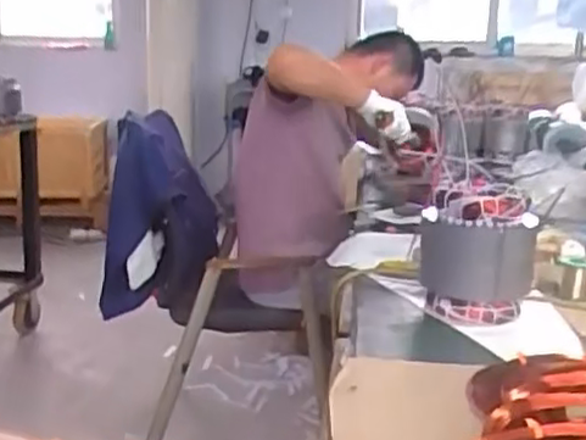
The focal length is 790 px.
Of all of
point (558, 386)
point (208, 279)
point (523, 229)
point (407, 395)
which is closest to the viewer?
point (558, 386)

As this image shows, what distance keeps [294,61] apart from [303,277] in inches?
24.63

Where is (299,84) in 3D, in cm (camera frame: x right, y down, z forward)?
(1.5, -33.6, 196.4)

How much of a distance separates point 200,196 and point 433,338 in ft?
4.574

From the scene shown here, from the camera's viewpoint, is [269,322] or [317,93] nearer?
[317,93]

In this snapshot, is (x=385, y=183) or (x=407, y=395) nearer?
(x=407, y=395)

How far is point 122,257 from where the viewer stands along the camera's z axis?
2.149 meters

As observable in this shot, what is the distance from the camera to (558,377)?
853 mm

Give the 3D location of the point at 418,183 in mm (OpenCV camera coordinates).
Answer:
(368, -107, 2334)

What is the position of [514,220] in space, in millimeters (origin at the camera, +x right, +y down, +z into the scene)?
(321, 0, 1159)

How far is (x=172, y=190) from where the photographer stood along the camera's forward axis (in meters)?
2.206

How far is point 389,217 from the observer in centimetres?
185.8

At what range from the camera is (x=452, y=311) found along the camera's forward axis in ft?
3.849

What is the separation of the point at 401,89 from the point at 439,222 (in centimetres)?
127.9

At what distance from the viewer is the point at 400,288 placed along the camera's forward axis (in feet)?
4.337

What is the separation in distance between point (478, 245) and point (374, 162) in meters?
1.493

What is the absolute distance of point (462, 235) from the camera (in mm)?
1196

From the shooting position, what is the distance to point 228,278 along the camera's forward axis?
94.24 inches

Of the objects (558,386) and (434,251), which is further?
(434,251)

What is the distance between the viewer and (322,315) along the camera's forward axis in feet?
7.390

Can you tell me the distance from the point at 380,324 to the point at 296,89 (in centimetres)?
94.6

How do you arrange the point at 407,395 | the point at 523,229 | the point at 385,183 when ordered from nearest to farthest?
the point at 407,395 → the point at 523,229 → the point at 385,183

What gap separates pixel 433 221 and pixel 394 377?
1.050 feet
